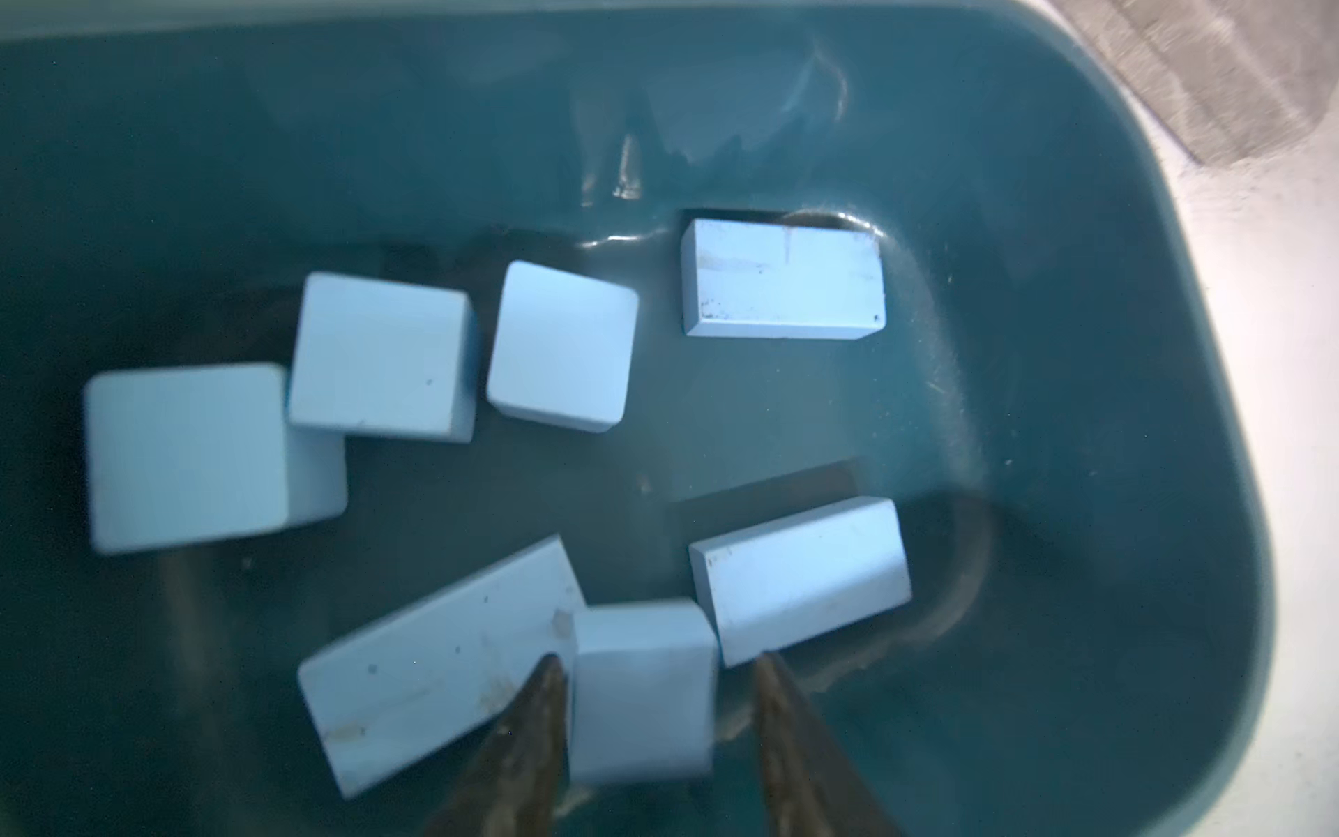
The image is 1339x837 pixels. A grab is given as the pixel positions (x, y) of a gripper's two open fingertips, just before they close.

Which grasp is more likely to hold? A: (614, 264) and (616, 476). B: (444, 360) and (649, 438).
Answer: A

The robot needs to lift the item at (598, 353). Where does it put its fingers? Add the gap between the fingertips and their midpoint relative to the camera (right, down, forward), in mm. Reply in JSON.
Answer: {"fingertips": [[543, 252], [587, 472]], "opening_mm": 57, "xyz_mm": [-26, -13, 127]}

